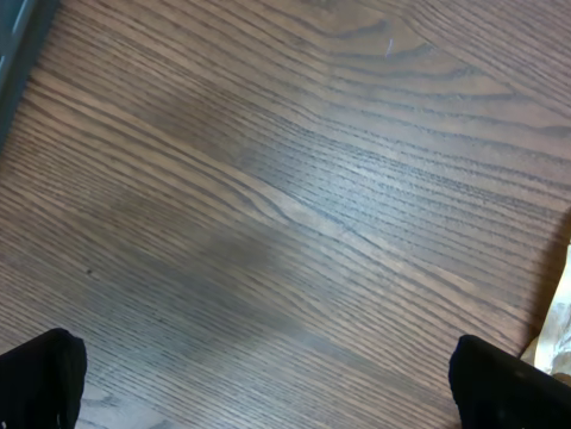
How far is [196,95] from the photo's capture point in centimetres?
23.1

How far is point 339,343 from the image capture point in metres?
0.249

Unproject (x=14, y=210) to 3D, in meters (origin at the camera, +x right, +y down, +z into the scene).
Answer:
(-0.164, -0.002, 0.223)

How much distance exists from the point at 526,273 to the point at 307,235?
146 millimetres

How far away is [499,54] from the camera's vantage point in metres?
0.248

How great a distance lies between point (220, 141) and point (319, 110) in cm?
6.3

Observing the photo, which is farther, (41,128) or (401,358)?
(401,358)

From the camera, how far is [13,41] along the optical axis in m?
0.182

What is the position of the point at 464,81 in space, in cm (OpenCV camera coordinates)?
(11.1, -8.3, 24.7)

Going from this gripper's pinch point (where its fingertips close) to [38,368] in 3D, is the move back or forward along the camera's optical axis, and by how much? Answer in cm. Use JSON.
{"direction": "back", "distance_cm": 1.7}

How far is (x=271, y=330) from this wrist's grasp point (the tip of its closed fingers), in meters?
0.154

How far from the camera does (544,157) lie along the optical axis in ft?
0.837

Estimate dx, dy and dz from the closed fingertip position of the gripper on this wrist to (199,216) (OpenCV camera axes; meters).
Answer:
(-0.047, -0.033, 0.140)

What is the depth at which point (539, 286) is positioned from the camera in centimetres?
26.0

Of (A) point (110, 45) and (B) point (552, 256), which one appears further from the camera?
(B) point (552, 256)

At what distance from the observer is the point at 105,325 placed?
233 mm

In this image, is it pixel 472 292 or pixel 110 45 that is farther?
pixel 472 292

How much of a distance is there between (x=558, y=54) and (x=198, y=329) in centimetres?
28.6

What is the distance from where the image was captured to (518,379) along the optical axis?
7.4 cm

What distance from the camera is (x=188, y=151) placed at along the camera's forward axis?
232mm

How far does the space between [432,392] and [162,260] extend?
19.5cm

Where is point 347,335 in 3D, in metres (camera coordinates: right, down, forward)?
(0.039, 0.077, 0.249)

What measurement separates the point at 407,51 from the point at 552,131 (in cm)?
10.7

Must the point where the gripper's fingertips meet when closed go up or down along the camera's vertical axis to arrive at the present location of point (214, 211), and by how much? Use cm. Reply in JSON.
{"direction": "up", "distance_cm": 3.6}

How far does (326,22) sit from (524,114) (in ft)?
0.453
